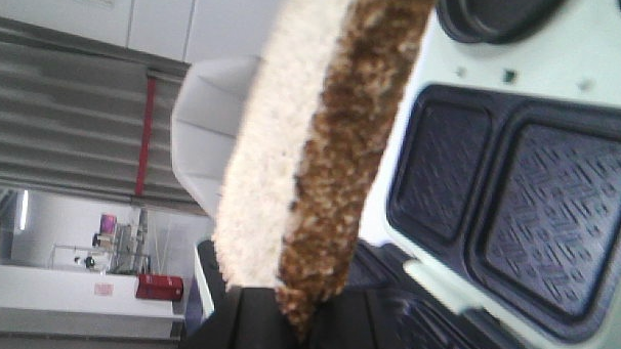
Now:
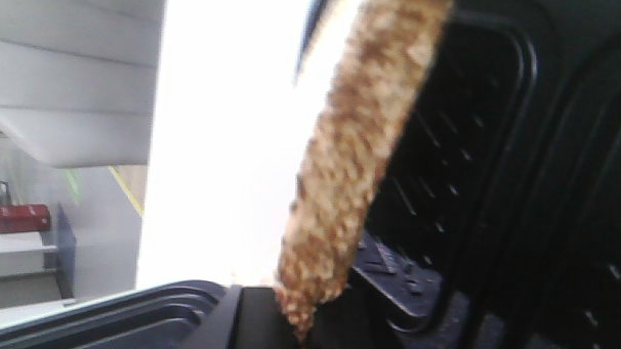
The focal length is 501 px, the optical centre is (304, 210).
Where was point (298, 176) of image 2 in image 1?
moved
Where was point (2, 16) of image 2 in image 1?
[202, 115]
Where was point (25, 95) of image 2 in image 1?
[208, 171]
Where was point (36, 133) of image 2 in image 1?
[212, 198]
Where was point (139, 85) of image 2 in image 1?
hidden
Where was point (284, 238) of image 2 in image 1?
moved
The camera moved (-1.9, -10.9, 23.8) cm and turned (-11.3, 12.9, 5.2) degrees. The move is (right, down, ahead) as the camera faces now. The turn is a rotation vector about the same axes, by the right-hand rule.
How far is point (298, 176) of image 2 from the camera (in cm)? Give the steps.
In image 1: it moved, so can't triangulate
Depth ≈ 10.1 cm
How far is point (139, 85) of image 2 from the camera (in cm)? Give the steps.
In image 1: hidden, so can't triangulate
Depth ≈ 124.4 cm
